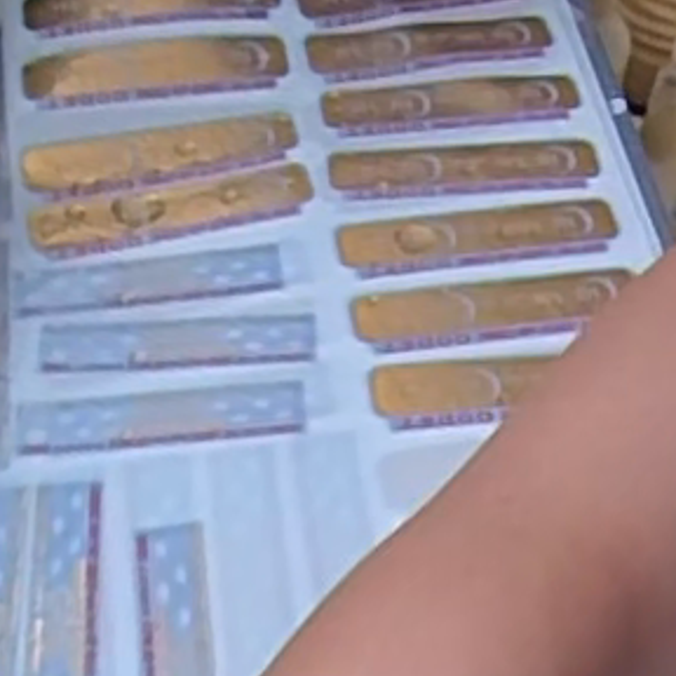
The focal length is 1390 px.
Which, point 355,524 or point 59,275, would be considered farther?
point 59,275

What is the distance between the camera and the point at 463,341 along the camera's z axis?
0.425 metres

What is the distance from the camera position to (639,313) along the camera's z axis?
30.3cm

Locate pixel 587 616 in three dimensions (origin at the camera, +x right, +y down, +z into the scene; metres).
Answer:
(0.041, 0.045, 0.232)

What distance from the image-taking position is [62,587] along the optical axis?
37.7 cm

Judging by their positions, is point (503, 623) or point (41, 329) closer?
point (503, 623)

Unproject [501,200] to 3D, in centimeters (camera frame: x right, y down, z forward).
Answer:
(5.4, -4.6, 45.9)

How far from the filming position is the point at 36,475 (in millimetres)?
398

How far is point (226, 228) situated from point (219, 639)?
137mm

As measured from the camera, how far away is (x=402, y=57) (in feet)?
1.616

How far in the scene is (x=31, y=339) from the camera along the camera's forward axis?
42.4cm

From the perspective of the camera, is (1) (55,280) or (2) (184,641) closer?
(2) (184,641)

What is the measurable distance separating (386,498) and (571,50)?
7.67 inches

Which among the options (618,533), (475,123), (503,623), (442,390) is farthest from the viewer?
(475,123)

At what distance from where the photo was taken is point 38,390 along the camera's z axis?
0.413 meters

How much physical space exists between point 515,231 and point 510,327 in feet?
0.129

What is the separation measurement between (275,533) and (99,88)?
0.172 m

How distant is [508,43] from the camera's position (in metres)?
0.498

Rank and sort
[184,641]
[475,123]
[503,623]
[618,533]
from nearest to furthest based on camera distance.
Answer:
[503,623]
[618,533]
[184,641]
[475,123]

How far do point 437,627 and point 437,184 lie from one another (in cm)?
25.8

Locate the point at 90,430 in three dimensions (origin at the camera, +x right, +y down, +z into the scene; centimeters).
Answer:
(-7.1, 2.6, 40.7)

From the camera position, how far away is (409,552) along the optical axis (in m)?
0.241
